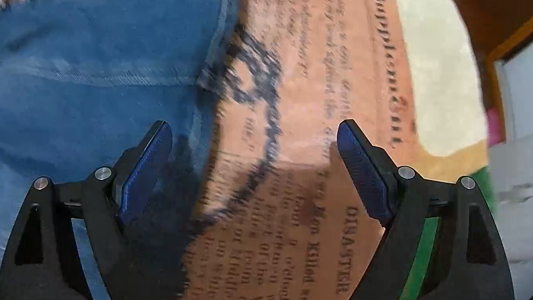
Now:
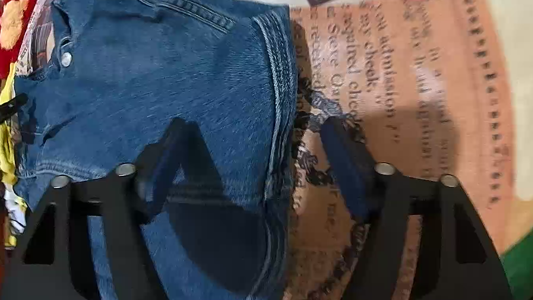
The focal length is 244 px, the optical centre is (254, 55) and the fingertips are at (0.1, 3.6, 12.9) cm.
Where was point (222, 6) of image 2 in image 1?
out of view
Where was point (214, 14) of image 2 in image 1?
out of view
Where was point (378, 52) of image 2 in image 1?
[299, 16]
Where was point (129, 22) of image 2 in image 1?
out of view
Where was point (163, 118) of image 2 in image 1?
[128, 35]
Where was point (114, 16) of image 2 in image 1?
out of view
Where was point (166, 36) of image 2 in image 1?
out of view
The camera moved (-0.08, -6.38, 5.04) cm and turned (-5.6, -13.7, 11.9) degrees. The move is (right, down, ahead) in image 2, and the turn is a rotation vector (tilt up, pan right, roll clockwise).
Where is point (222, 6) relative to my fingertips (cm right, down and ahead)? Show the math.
Match in image 1: out of view, so can't triangulate
Depth by eye ≈ 16.5 cm
Right of the camera = (x - centre x) * depth / focal length = (222 - 254) * 16.5 / 244 = -2.2 cm
Down from the camera = (y - centre y) * depth / focal length = (6 - 55) * 16.5 / 244 = -3.3 cm
Offset = (right, down, depth) - fingertips = (-2.2, -3.3, 16.5) - (0.1, 3.6, 12.9) = (-2.3, -6.9, 3.6) cm
Between the fingers? no
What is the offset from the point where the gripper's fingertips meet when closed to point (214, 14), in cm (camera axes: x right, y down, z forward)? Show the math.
Match in image 1: out of view, so can't triangulate
Depth by eye ≈ 16.5 cm
Right of the camera = (x - centre x) * depth / focal length = (214 - 254) * 16.5 / 244 = -2.7 cm
Down from the camera = (y - centre y) * depth / focal length = (14 - 55) * 16.5 / 244 = -2.8 cm
Offset = (right, down, depth) - fingertips = (-2.7, -2.8, 16.5) - (0.1, 3.6, 12.9) = (-2.8, -6.4, 3.6) cm
Between the fingers? no
